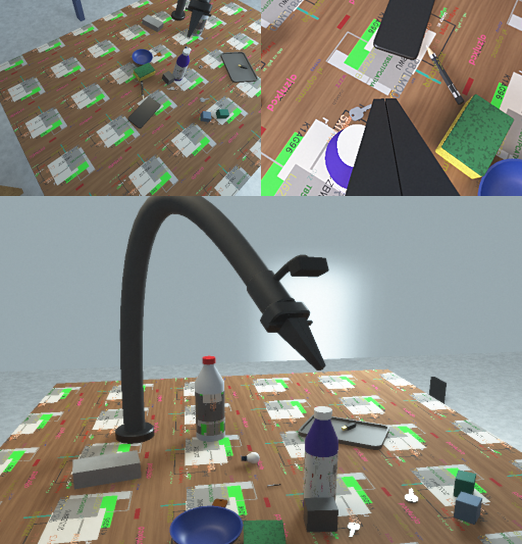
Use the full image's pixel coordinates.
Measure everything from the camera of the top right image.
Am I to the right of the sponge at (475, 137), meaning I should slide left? No.
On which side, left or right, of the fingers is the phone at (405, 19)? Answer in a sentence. Relative to my fingers, the phone at (405, 19) is on my right.
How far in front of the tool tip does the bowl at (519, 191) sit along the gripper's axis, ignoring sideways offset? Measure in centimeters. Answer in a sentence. In the pointing direction, the distance still to close between the jaws and the bowl at (519, 191) is 13.7 cm.
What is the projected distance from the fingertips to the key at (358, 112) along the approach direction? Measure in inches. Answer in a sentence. In the gripper's forward direction, the gap from the tips to the key at (358, 112) measures 8.5 in.
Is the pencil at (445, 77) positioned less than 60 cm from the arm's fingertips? Yes.
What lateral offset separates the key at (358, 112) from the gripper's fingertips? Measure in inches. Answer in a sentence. To be in line with the key at (358, 112), the fingertips should slide 0.7 in to the left.
